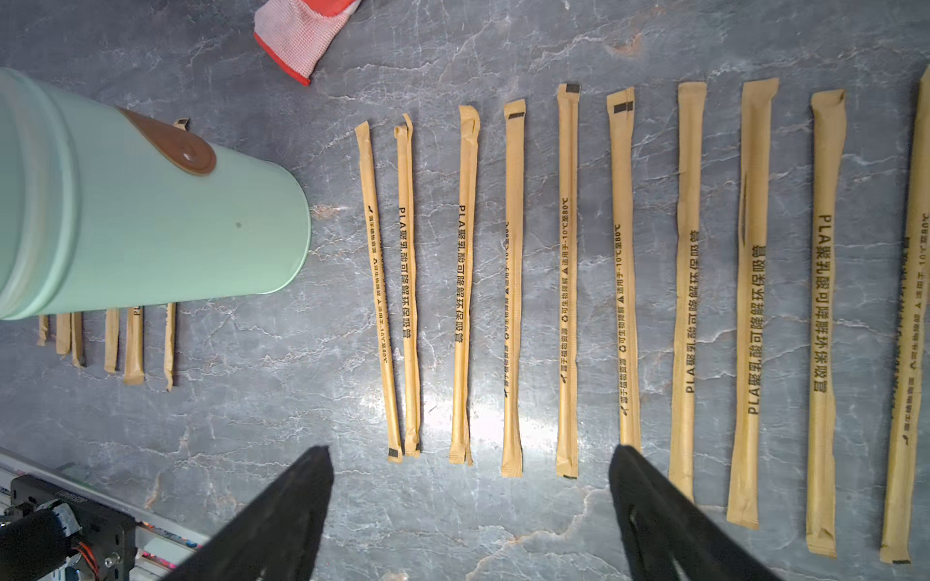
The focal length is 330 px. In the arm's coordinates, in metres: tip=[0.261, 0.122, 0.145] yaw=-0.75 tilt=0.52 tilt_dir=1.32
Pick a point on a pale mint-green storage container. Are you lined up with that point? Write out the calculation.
Pale mint-green storage container: pixel (121, 231)
Where the gripper would land: (519, 360)
Error right in the image ≈ -0.172 m
Error up in the image ≈ 0.070 m
Image right, in the arm's axes = (cos(yaw), sin(yaw)) = (cos(-0.75), sin(-0.75)) = (0.732, -0.682)
Image up, in the arm's axes = (-sin(yaw), cos(yaw)) = (0.682, 0.732)
Move = error right × image right + error up × image up = -0.172 × (0.732, -0.682) + 0.070 × (0.682, 0.732) = (-0.078, 0.169) m
Target = tip + move = (0.261, 0.122) + (-0.078, 0.169) = (0.183, 0.291) m
Distance to move = √((-0.078)² + 0.169²) = 0.186 m
Lined up (within 0.02 m)? 0.186 ≥ 0.02, so no
